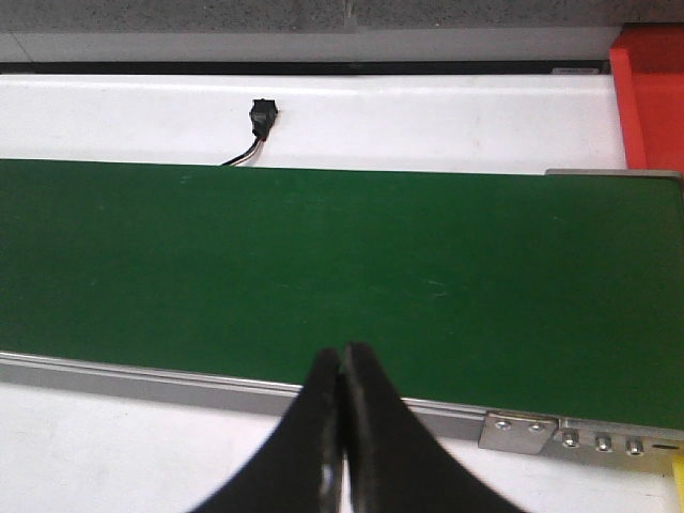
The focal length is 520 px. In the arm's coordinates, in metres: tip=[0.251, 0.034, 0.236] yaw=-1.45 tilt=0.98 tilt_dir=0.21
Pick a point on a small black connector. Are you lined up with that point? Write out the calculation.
Small black connector: pixel (264, 111)
Spot straight below the gripper: (399, 508)
Offset right in the picture ≈ -0.099 m
Offset up in the picture ≈ 0.333 m
Picture right, in the arm's axes = (cos(yaw), sin(yaw)) = (cos(-1.45), sin(-1.45)) = (0.121, -0.993)
Picture up, in the arm's axes = (-sin(yaw), cos(yaw)) = (0.993, 0.121)
Move = offset right × picture right + offset up × picture up = -0.099 × (0.121, -0.993) + 0.333 × (0.993, 0.121) = (0.319, 0.139) m
New position = tip + move = (0.251, 0.034) + (0.319, 0.139) = (0.570, 0.173) m
Distance to move = √(0.319² + 0.139²) = 0.348 m
Lined up (within 0.02 m)? 0.348 ≥ 0.02, so no
